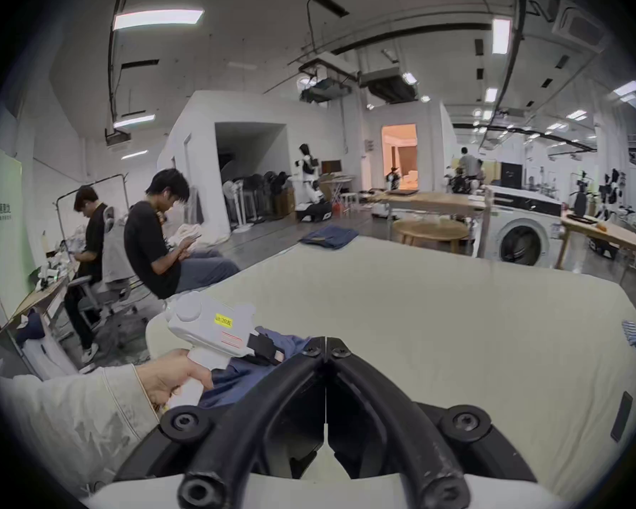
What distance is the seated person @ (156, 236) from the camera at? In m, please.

0.9m

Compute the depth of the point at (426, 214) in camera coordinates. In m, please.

1.8m

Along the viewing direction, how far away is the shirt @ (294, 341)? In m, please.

0.5m

